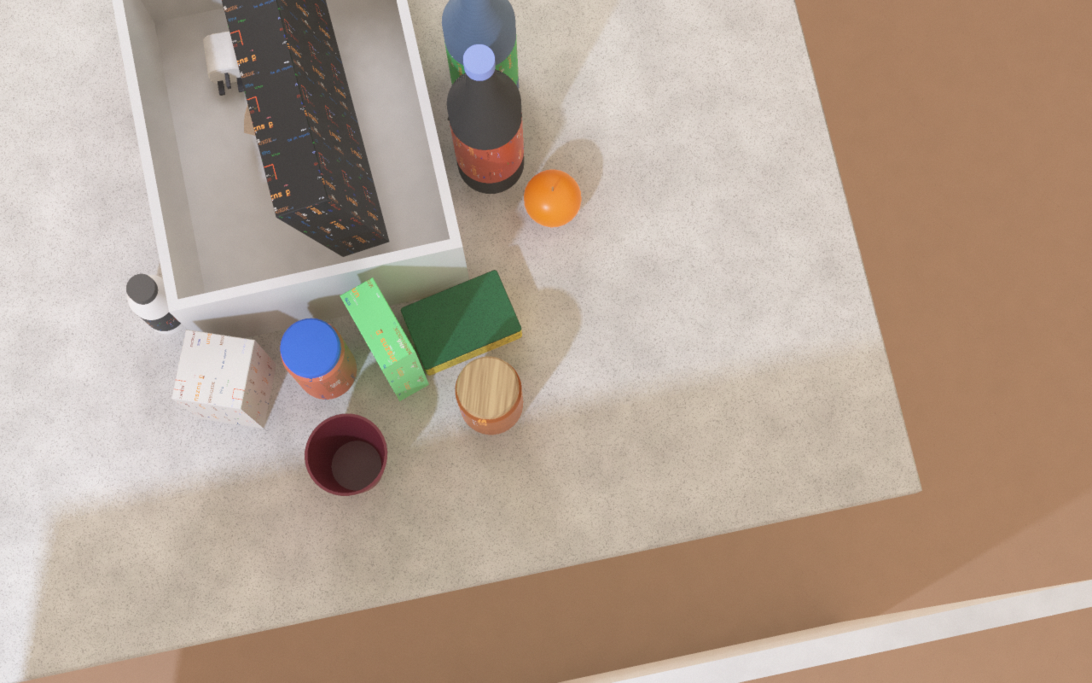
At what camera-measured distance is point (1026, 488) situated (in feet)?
7.76

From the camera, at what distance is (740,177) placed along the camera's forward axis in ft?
5.74

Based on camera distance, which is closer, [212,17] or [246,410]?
[246,410]

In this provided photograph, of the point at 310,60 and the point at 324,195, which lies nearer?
the point at 324,195

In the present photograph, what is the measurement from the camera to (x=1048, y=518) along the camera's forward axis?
7.727 ft

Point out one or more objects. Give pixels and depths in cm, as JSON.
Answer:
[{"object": "bottle", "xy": [151, 303], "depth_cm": 161.6}, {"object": "jar", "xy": [318, 359], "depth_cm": 157.5}]

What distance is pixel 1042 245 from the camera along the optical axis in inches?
96.25

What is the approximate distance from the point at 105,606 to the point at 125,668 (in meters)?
0.71

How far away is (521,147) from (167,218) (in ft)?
1.25

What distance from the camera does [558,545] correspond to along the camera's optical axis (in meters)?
1.66

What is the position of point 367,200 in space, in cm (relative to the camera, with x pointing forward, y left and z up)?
(161.8, 18.7, 14.8)

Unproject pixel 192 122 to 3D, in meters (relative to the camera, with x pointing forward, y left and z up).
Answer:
(1.762, 0.403, 0.249)

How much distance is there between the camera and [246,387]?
1574mm

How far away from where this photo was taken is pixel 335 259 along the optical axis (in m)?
1.73

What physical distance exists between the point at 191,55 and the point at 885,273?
1.17 meters

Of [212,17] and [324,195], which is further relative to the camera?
[212,17]

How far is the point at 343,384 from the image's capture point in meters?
1.66

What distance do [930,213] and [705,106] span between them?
2.666 ft
